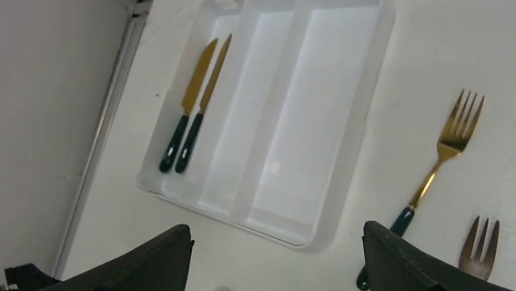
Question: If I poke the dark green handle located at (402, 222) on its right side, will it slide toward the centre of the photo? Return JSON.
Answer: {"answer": "yes"}

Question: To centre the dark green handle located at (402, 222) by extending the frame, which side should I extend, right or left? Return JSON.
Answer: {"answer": "right"}

